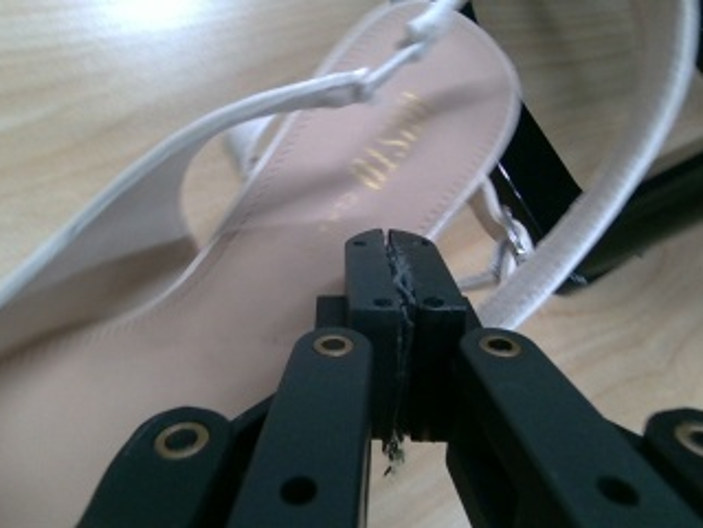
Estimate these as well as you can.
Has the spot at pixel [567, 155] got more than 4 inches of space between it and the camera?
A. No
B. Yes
B.

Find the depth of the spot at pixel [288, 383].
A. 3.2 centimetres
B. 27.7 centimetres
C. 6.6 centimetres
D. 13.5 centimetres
C.

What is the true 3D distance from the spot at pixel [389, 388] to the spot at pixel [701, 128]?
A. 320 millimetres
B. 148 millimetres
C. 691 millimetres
A.

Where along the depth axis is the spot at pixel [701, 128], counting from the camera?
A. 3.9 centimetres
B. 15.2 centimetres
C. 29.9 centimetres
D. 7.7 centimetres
C.

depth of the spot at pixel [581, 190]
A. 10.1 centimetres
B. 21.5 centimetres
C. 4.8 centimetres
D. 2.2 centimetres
B.

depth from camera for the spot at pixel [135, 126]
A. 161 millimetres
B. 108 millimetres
A.

